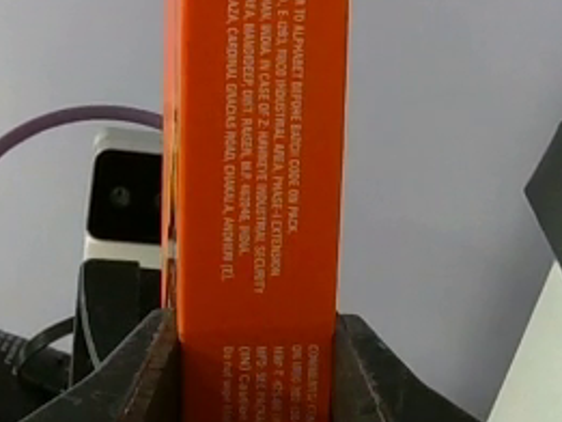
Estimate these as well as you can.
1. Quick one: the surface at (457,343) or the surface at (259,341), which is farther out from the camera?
the surface at (457,343)
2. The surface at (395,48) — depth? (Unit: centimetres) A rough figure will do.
around 70cm
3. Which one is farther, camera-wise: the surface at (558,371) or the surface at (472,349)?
the surface at (472,349)
